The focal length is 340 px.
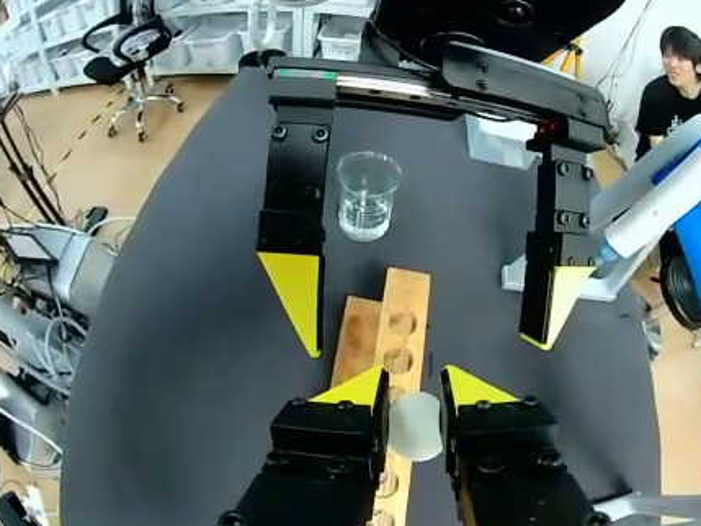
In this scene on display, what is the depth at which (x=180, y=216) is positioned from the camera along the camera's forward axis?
15.87 inches

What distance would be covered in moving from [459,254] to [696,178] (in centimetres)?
27.7

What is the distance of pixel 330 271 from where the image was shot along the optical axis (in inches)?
14.63

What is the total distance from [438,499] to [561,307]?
239 millimetres

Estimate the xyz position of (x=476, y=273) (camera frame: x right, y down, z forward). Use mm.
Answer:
(143, 13, 375)

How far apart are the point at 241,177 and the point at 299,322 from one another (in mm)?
377

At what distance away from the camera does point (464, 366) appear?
0.319 metres

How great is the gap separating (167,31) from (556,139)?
2000 millimetres

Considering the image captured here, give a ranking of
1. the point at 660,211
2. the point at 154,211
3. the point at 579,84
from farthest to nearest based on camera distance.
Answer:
the point at 154,211, the point at 660,211, the point at 579,84

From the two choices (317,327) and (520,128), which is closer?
(317,327)

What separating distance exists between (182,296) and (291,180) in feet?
0.987

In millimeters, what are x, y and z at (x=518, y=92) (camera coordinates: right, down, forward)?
(57, -60, 99)

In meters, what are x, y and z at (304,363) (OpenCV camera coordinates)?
(-0.046, 0.096, 0.320)

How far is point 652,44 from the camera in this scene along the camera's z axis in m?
1.294

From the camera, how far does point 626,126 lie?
1701mm

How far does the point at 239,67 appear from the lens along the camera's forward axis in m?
1.537

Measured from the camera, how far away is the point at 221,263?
372mm

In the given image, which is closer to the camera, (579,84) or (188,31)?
(579,84)

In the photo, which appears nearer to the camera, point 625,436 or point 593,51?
point 625,436

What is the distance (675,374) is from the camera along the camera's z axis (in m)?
0.988

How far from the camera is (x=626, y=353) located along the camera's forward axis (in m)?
0.314

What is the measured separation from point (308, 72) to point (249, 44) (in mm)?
2036

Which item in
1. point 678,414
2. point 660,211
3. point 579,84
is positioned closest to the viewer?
point 579,84
